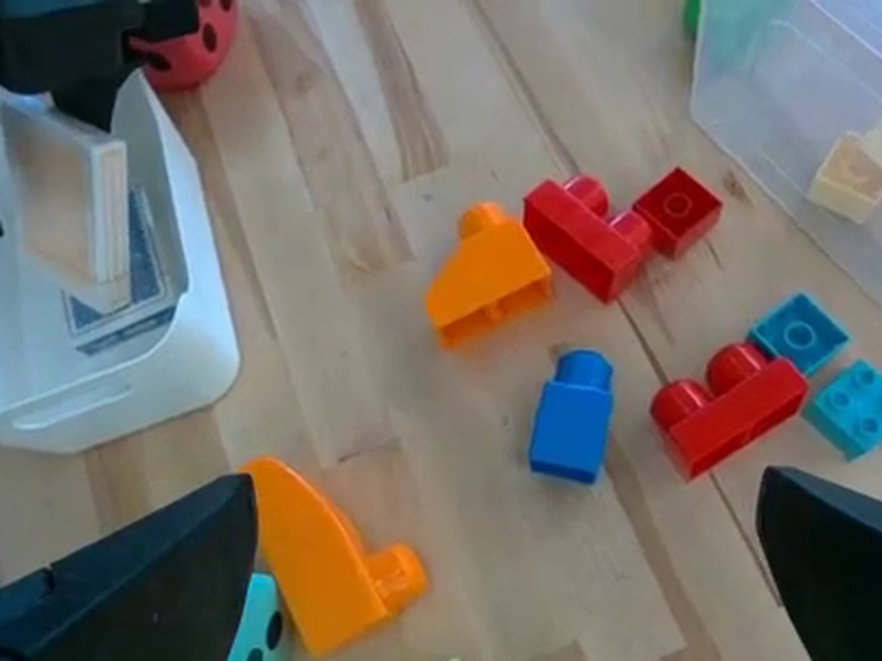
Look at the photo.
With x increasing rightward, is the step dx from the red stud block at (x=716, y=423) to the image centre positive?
no

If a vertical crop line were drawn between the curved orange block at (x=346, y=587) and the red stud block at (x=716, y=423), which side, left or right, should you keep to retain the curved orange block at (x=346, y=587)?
left

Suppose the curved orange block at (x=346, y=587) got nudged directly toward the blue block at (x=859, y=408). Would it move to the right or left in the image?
right

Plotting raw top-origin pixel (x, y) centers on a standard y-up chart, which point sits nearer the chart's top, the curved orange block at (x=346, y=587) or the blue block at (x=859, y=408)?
the curved orange block

